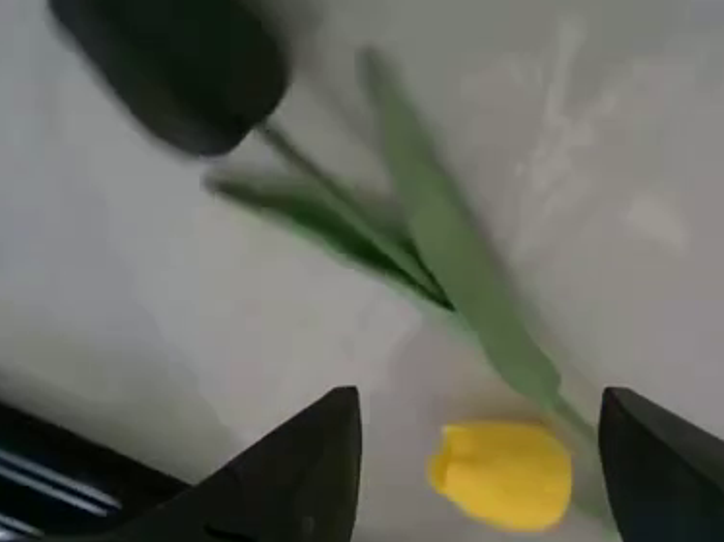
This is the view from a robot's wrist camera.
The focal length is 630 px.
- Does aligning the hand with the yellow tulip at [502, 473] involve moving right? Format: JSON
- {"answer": true}
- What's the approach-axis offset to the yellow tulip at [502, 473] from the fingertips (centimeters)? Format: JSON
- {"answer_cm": 8}
